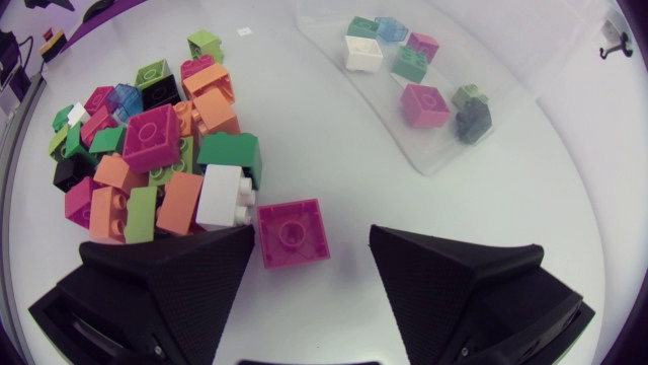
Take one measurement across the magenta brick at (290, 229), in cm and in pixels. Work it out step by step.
Real size ≈ 3.1 cm
Opposite edges: (286, 203), (296, 265)
Apparent size = √((296 − 286)² + (265 − 203)²) = 63 px
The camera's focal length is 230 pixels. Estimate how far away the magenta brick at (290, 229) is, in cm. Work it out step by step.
Distance = focal length × real size ÷ apparent size = 230 × 3.1 ÷ 63 = 11.3 cm
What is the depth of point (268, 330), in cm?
10.3
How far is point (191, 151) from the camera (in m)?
0.13
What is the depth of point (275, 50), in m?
0.21
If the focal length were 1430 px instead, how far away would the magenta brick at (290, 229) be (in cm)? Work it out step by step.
Distance = focal length × real size ÷ apparent size = 1430 × 3.1 ÷ 63 = 70.4 cm
